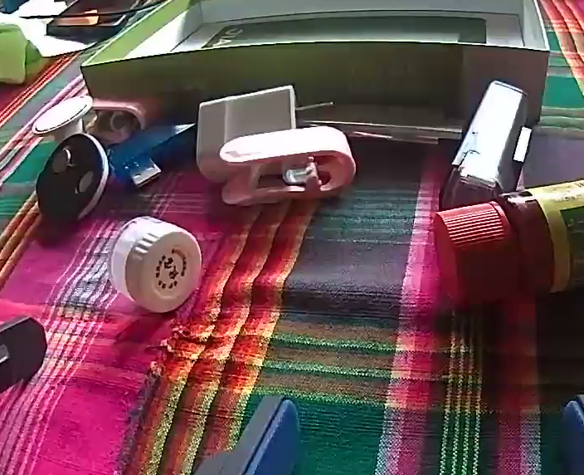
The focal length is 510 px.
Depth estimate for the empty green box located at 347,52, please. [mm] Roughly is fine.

215

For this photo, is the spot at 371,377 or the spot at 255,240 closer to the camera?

spot at 371,377

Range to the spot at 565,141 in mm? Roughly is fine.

194

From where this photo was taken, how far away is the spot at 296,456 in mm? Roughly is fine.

116

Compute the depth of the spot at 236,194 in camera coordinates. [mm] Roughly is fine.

193

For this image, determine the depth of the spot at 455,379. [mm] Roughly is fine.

126

